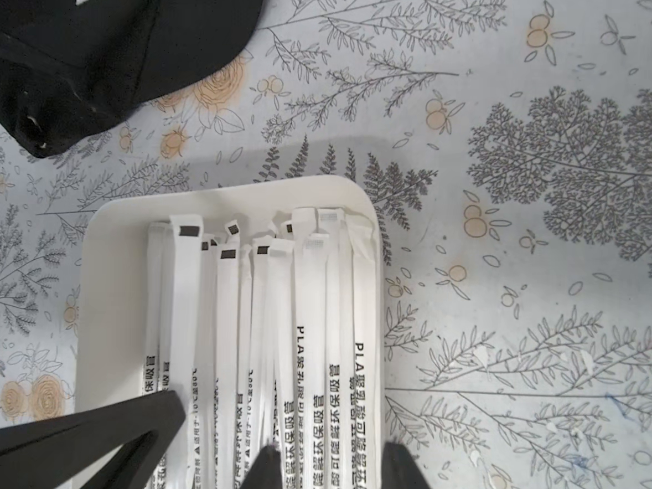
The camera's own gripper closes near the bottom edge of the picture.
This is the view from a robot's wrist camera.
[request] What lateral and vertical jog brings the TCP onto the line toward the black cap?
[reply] Left 16.8 cm; up 10.5 cm
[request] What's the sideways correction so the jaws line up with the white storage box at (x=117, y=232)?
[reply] Left 14.1 cm
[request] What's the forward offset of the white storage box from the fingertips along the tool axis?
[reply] 15.8 cm
